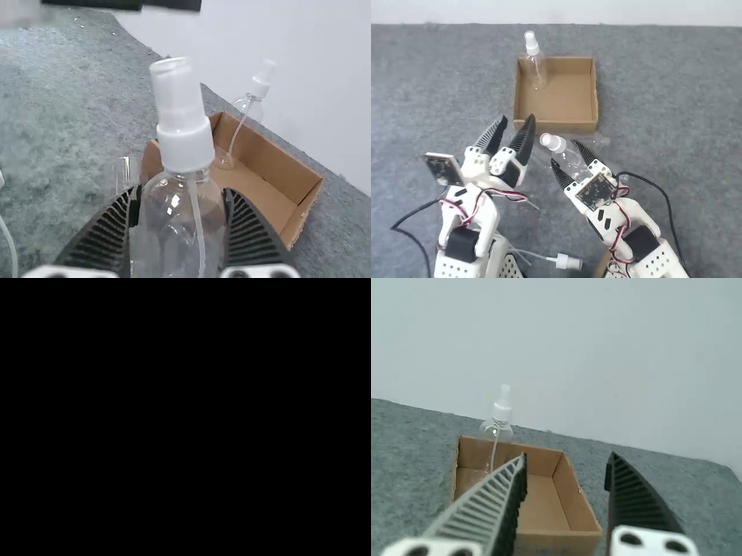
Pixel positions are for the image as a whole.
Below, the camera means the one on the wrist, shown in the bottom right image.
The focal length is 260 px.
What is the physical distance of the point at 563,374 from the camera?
57.7 centimetres

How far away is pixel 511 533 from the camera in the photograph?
0.321ft

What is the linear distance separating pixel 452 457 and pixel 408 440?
0.082 metres

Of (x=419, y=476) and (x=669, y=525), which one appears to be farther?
(x=419, y=476)

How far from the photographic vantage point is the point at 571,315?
1.676ft

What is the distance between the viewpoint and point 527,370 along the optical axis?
0.560 m

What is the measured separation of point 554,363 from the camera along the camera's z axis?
1.839 ft

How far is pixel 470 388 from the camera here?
0.558 meters

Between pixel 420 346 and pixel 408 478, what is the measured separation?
0.259 m

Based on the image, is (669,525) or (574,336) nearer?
(669,525)

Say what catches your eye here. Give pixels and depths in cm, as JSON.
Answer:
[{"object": "cardboard box", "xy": [545, 509], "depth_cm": 40.2}]

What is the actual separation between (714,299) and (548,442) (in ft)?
1.455

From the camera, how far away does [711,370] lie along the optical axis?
0.611 m

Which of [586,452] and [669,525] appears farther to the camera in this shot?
[586,452]

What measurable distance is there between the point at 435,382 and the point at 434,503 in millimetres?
280

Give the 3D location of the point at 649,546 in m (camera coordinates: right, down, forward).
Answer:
(0.025, 0.033, 0.069)

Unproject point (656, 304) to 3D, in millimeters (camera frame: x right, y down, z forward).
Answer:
(191, -223, 500)

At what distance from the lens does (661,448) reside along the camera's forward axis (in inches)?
28.86
